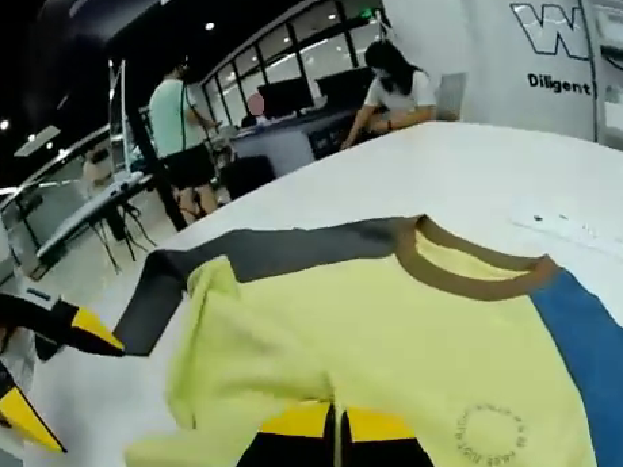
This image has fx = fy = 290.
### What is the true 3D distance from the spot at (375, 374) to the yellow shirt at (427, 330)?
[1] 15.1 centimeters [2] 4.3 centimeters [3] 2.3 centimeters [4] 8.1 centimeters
2

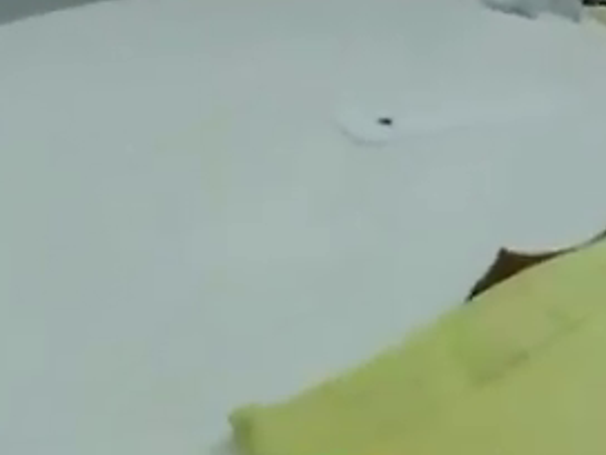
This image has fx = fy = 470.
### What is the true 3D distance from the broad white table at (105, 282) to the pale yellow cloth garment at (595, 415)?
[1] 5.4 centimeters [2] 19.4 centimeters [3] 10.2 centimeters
2

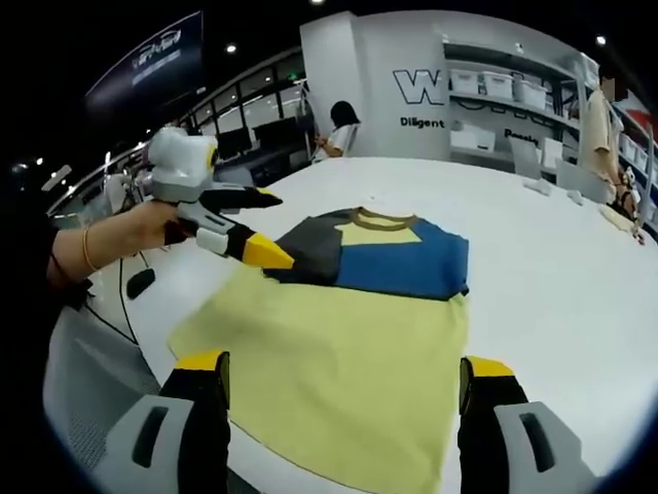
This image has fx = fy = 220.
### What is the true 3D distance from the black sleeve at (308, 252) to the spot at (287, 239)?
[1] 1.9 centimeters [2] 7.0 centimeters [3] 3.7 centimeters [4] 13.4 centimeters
2

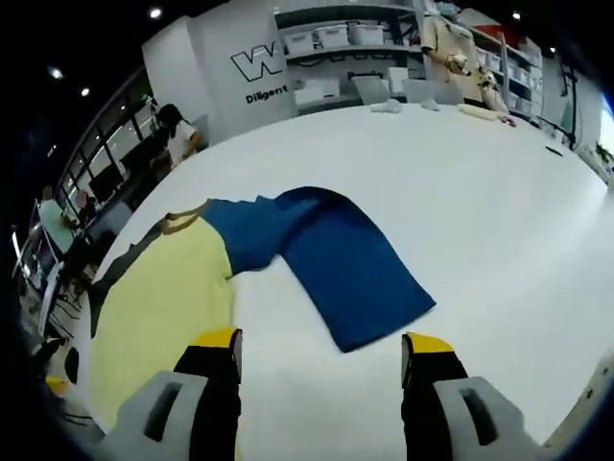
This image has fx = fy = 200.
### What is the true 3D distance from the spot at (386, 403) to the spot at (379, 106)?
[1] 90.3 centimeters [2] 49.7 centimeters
1

